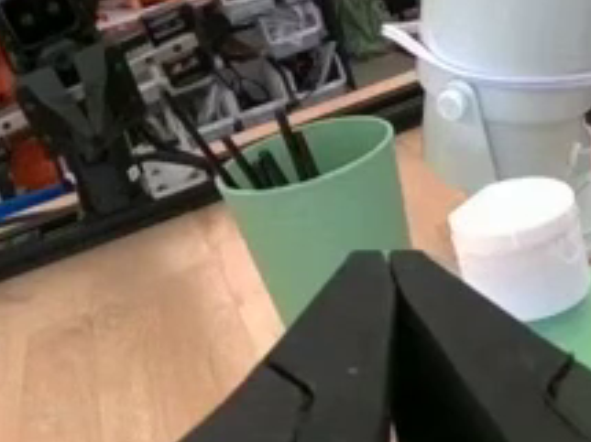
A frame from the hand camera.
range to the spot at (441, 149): 49.1 centimetres.
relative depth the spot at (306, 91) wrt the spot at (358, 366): 227.4 centimetres.
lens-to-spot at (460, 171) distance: 49.1 centimetres.
